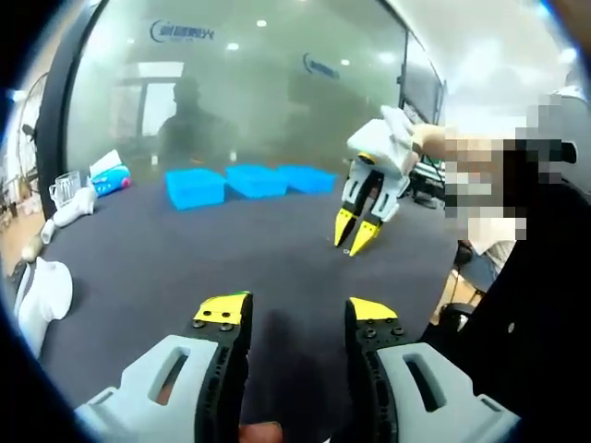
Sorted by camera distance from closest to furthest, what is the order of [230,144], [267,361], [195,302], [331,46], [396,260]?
1. [267,361]
2. [195,302]
3. [396,260]
4. [230,144]
5. [331,46]

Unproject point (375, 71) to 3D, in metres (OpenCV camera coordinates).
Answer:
(0.466, -0.905, 0.936)

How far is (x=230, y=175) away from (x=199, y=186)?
0.16 m

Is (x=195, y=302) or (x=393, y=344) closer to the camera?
(x=393, y=344)

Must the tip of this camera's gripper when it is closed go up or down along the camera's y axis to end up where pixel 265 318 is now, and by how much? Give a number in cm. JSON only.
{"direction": "down", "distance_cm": 4.2}

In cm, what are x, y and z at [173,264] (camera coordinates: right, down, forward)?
(-15.3, 6.0, 19.1)

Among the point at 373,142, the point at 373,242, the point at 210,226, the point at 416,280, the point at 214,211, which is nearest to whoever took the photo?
the point at 373,142

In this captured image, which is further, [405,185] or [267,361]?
[405,185]

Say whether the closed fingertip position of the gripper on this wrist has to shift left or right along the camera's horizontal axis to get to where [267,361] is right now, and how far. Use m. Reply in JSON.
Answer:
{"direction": "left", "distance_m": 0.023}

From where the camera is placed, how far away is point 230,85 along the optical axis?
0.54 meters

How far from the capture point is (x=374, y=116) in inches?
42.84

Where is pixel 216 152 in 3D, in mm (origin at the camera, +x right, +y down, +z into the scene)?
(-300, -216, 620)

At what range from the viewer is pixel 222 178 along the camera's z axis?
40.1 centimetres

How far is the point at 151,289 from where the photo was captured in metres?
0.15

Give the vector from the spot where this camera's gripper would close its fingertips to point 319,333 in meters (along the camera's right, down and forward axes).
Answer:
(0.017, 0.052, 0.021)

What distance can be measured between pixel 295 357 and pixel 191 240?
8.36 inches

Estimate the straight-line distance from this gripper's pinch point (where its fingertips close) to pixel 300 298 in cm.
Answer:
6.9

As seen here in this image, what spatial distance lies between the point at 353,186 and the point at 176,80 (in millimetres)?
625

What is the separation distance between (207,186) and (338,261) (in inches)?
11.24

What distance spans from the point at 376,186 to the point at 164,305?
0.31 m

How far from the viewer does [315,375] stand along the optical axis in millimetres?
106

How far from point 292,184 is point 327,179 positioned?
10.7 centimetres

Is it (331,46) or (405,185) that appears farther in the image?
(331,46)

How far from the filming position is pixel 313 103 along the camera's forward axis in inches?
30.96

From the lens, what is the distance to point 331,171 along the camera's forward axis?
1.02 m

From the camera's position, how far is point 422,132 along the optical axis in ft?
0.83

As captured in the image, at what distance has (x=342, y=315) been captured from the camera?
0.17 meters
